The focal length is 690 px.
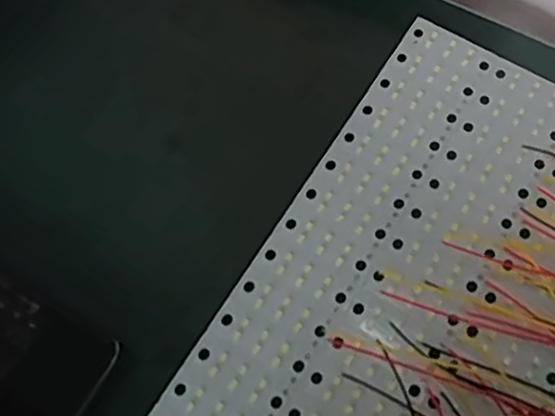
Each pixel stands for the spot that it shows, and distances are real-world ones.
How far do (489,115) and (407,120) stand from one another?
39 millimetres

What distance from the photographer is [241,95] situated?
34.2cm

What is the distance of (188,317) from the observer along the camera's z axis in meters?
0.31

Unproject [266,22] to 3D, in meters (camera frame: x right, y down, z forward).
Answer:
(-0.004, -0.095, 0.350)

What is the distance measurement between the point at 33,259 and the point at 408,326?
0.537ft

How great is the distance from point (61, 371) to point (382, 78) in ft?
0.61

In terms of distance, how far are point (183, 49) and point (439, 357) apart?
193 mm

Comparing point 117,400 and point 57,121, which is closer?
point 117,400

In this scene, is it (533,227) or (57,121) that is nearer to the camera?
(533,227)

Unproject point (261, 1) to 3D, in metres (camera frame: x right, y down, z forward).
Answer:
(-0.007, -0.106, 0.353)

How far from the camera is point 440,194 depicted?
30.6 cm

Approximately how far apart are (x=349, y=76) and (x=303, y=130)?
35 mm

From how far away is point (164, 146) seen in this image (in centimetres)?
34.1

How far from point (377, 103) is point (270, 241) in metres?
0.08

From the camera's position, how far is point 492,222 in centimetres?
29.7

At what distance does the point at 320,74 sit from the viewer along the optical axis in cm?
33.6

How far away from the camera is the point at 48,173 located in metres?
0.34

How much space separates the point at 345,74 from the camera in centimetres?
33.3

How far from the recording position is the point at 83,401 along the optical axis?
30.6 centimetres

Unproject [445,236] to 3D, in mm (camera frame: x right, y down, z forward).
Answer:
(75, 12, 300)
